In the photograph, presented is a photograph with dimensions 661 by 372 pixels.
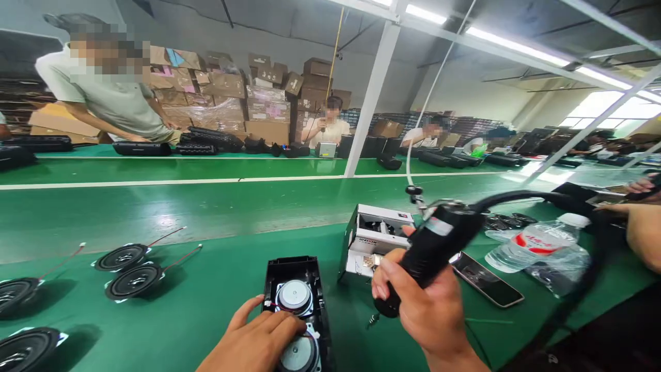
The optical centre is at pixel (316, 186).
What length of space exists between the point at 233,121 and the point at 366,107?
2.915 m

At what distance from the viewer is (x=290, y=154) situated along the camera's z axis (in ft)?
4.006

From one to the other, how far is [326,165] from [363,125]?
59.7 centimetres

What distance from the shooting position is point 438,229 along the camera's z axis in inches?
6.16

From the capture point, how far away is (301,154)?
1.222 metres

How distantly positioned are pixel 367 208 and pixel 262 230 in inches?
11.76

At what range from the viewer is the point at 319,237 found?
0.431m

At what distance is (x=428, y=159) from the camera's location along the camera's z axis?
1.402m

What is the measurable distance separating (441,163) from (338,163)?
2.897ft

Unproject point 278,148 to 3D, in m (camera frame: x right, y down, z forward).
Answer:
(-0.291, -0.380, 1.232)

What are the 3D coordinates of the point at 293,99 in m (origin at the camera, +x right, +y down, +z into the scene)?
(-0.458, -2.248, 3.167)

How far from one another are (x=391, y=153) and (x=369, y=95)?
0.802 m

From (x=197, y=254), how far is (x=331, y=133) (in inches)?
59.56

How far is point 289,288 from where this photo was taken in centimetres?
27.8

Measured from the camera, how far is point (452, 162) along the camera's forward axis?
1339 mm

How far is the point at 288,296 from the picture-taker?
0.268 m

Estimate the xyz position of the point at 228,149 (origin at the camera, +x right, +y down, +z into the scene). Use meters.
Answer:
(-0.647, -0.362, 1.190)

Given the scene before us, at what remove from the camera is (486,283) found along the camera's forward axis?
47.0cm
